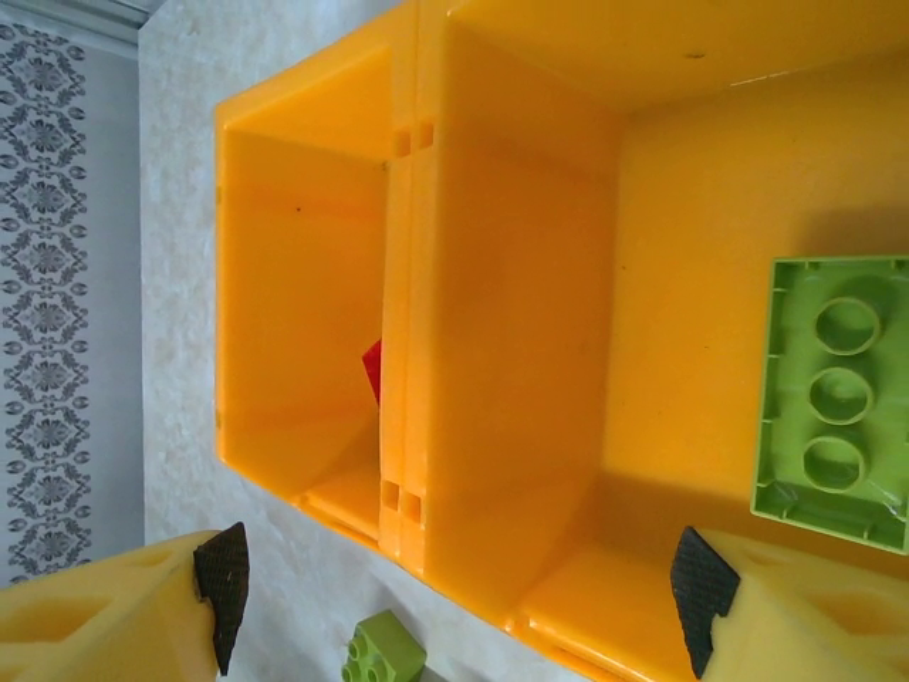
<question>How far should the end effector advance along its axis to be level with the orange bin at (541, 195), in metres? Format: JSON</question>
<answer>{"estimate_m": 0.087}</answer>
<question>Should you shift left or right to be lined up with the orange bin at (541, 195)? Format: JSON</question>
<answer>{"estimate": "right"}</answer>
